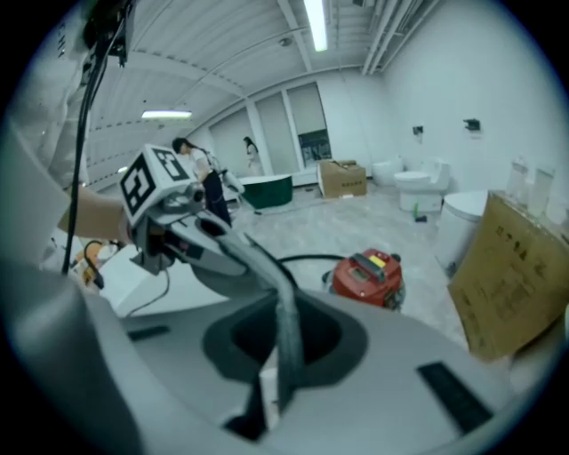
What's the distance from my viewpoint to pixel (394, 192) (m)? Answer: about 1.977 m
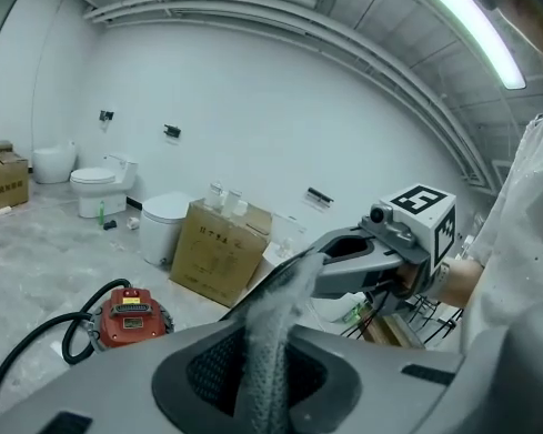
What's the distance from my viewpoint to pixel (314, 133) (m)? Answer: about 1.699 m
